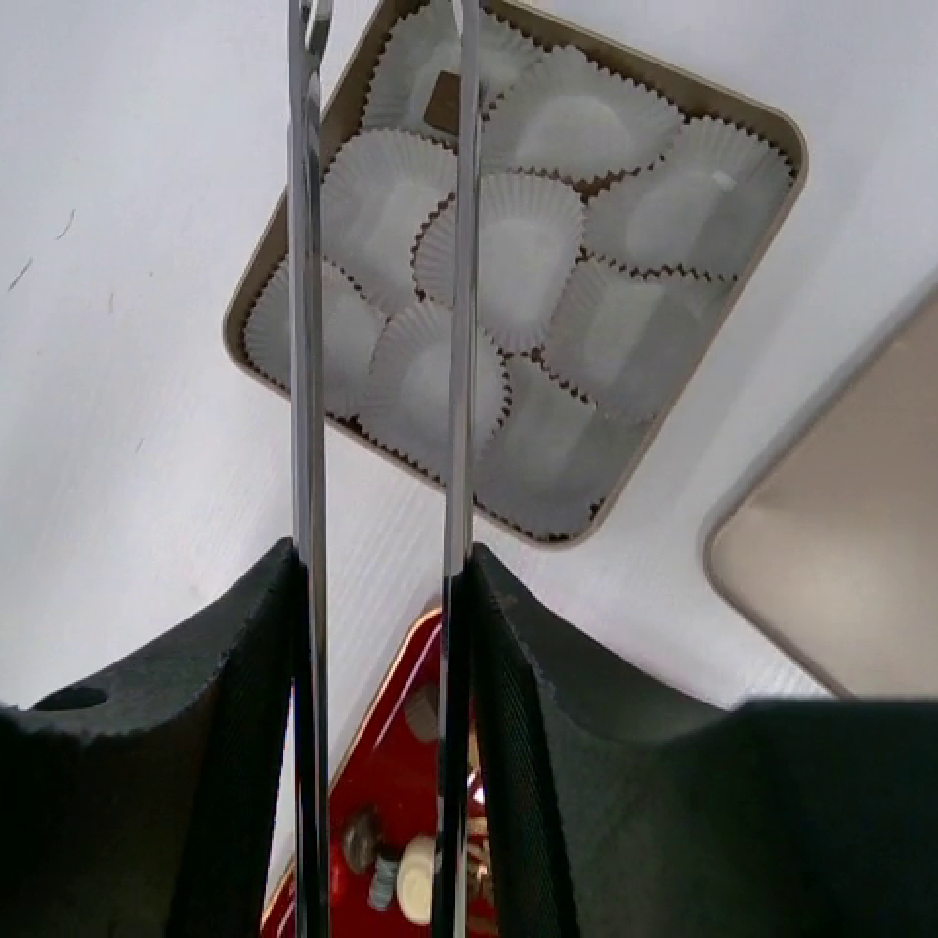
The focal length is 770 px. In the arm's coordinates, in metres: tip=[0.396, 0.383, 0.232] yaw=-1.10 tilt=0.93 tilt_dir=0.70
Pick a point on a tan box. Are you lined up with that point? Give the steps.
Tan box: pixel (698, 96)
Where the gripper would land if lowered vertically: (519, 519)
Offset right in the image ≈ 0.073 m
Offset up in the image ≈ 0.173 m
Image right, in the arm's axes = (cos(yaw), sin(yaw)) = (cos(-1.10), sin(-1.10)) = (0.454, -0.891)
Image up, in the arm's axes = (-sin(yaw), cos(yaw)) = (0.891, 0.454)
Move = offset right · image right + offset up · image up = 0.073 · (0.454, -0.891) + 0.173 · (0.891, 0.454) = (0.187, 0.013) m
Goal = tip + move = (0.396, 0.383) + (0.187, 0.013) = (0.583, 0.396) m
Length of the move = √(0.187² + 0.013²) = 0.187 m
Lined up (within 0.02 m)? 0.187 ≥ 0.02, so no
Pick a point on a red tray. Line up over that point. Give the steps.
Red tray: pixel (389, 767)
Where the gripper would land if lowered vertically: (519, 519)
Offset right in the image ≈ -0.066 m
Offset up in the image ≈ -0.123 m
Image right, in the arm's axes = (cos(yaw), sin(yaw)) = (cos(-1.10), sin(-1.10)) = (0.454, -0.891)
Image up, in the arm's axes = (-sin(yaw), cos(yaw)) = (0.891, 0.454)
Move = offset right · image right + offset up · image up = -0.066 · (0.454, -0.891) + (-0.123) · (0.891, 0.454) = (-0.140, 0.003) m
Goal = tip + move = (0.396, 0.383) + (-0.140, 0.003) = (0.256, 0.386) m
Length of the move = √((-0.140)² + 0.003²) = 0.140 m
Lined up before the move (within 0.02 m)? 0.140 ≥ 0.02, so no
